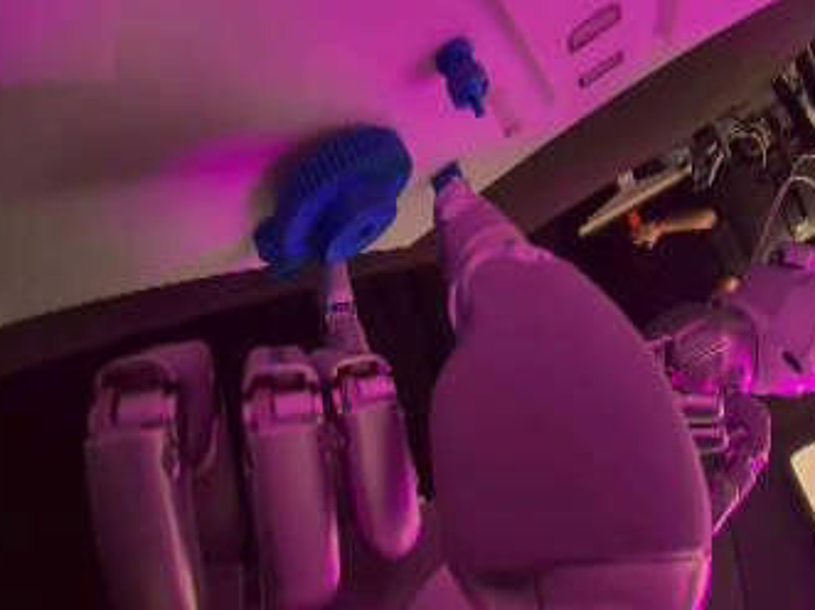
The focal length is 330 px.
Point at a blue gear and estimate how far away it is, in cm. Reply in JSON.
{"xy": [336, 195], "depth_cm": 12.1}
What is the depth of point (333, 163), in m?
0.112
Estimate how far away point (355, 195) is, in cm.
12.3
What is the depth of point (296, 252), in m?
0.134
